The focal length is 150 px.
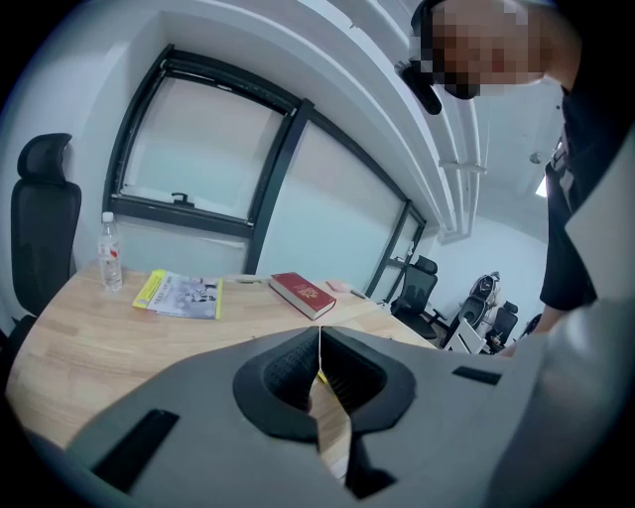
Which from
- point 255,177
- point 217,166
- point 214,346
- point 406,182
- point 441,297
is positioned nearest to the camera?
point 214,346

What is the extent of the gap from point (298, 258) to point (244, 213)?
1.825 ft

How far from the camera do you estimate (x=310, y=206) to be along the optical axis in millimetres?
1124

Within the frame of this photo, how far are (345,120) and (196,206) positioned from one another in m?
1.11

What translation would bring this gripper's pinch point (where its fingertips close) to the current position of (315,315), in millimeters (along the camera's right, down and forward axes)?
(-21, 179, 426)

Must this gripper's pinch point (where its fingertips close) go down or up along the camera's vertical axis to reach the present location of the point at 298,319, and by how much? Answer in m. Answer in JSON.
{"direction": "down", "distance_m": 0.192}

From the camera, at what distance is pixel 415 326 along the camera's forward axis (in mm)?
1373

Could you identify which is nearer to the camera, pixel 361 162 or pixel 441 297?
pixel 361 162

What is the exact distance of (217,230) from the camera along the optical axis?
783mm

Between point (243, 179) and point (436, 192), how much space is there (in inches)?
88.98

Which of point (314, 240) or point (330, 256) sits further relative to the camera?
point (330, 256)

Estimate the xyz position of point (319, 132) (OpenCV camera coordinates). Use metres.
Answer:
(0.010, -0.881, 0.917)

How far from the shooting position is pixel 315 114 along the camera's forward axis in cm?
80.7

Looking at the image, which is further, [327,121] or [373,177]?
[373,177]

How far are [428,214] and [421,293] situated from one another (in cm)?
128.1

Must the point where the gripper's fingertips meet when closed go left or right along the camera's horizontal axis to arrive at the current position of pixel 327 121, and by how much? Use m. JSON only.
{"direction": "right", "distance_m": 0.059}

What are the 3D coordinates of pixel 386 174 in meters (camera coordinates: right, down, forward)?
(0.724, -0.845, 1.410)

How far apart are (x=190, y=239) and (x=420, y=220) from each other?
2991 mm

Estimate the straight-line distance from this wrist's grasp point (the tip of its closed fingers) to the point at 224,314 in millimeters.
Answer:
445

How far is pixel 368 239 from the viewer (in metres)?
1.70

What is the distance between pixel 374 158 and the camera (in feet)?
3.98

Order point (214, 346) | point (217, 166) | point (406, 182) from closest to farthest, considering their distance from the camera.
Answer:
point (214, 346)
point (217, 166)
point (406, 182)

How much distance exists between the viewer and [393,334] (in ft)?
1.99

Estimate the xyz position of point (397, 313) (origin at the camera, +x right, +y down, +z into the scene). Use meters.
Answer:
(0.922, 0.704, 1.567)

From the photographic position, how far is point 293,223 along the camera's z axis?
1.10 meters

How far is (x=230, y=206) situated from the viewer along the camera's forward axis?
817 millimetres

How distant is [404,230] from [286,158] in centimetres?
207.2
